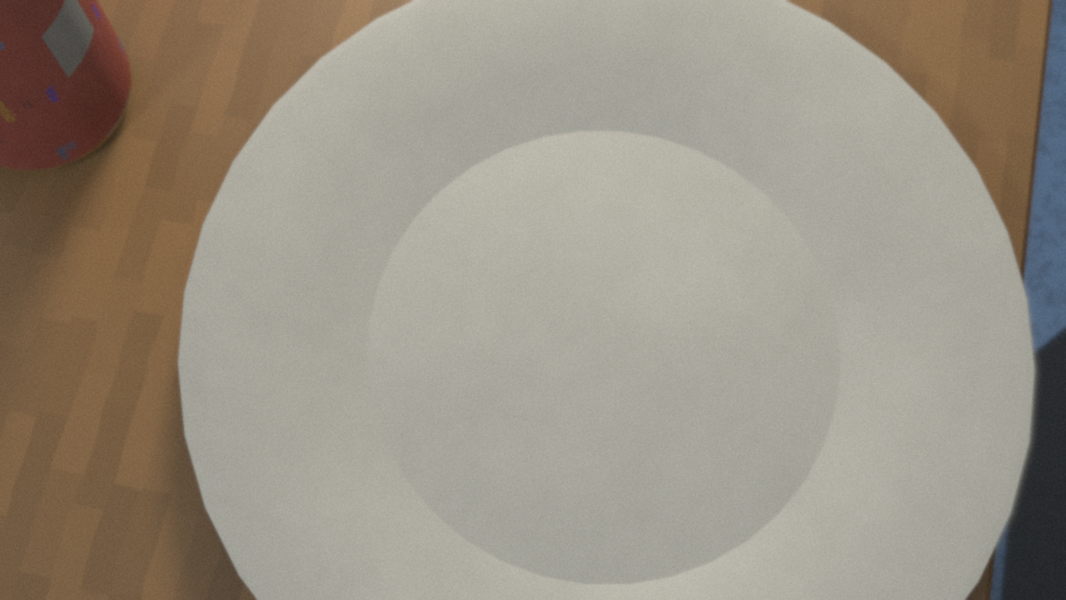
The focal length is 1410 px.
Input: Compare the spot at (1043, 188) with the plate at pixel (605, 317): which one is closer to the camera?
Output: plate at pixel (605, 317)
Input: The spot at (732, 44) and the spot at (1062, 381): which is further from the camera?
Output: spot at (1062, 381)
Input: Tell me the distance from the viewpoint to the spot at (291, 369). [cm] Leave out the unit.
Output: 37.8
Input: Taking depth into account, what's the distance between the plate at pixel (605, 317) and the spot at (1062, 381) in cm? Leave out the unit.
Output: 89.4
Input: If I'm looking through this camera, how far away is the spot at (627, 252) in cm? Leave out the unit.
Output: 39.6
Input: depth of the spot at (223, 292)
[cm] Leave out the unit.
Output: 37.9
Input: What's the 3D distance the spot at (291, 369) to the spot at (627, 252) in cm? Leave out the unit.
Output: 9.8
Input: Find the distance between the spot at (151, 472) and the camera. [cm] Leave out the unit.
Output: 38.0
